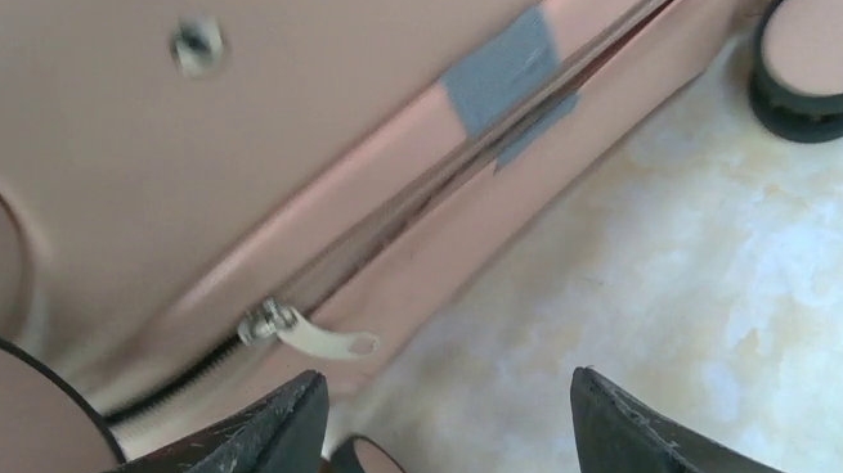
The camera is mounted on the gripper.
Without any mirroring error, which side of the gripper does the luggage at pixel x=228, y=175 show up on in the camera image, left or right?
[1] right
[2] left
2
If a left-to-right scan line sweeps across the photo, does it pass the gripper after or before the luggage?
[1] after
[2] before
1
